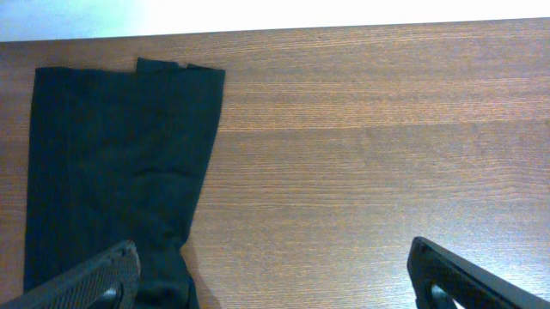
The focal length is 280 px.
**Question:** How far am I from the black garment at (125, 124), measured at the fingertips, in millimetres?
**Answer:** About 356mm.

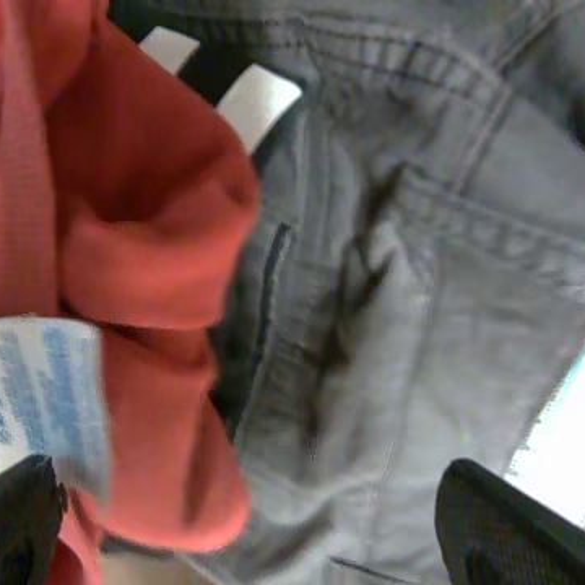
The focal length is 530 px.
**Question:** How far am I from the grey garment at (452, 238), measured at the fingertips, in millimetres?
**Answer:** About 74mm.

